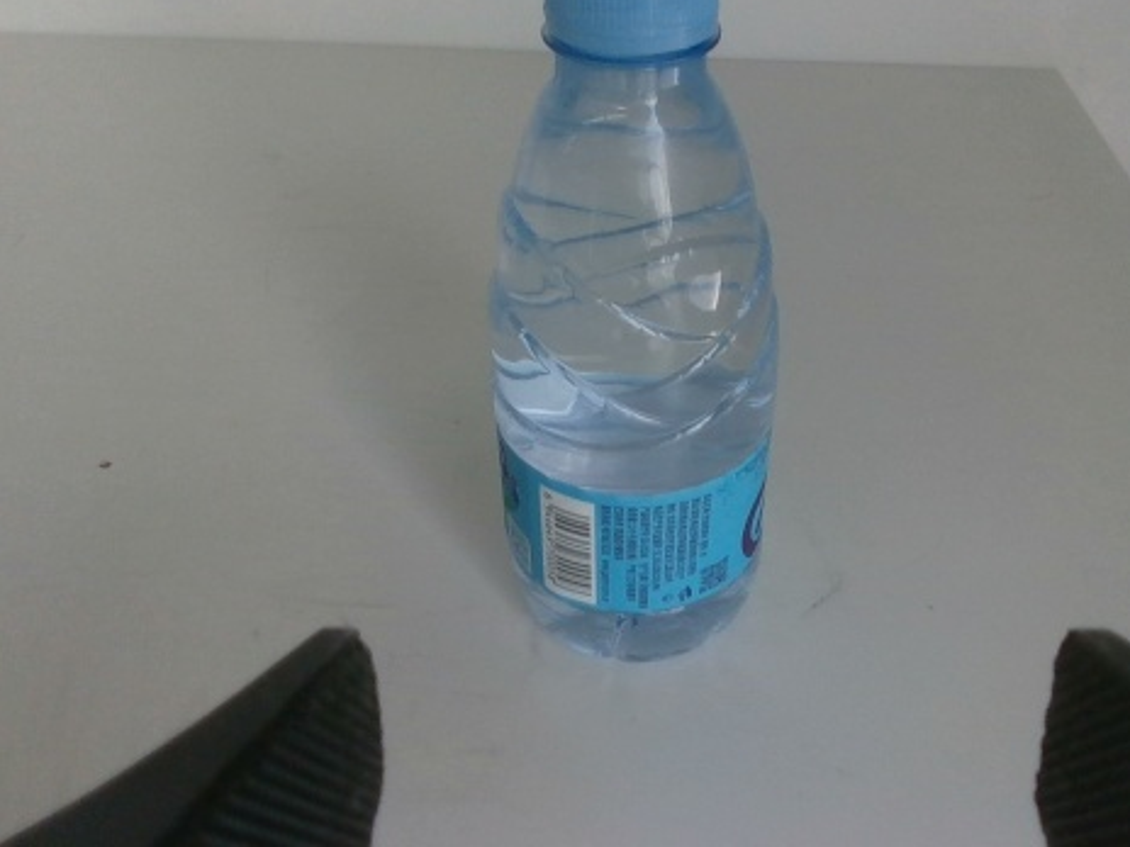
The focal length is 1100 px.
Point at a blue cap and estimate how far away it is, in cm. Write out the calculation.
Position in the image: (624, 15)
Endpoints: (546, 14), (717, 14)
Span in pixels = 717 - 546 = 171 px
Real span ≈ 3.0 cm
Depth = focal length * real span / span in pixels = 1100 * 3.0 / 171 = 19.3 cm
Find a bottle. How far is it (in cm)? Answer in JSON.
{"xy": [636, 315], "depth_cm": 21.8}
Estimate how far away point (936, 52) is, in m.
0.60
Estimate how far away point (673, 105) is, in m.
0.20
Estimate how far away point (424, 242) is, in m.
0.44
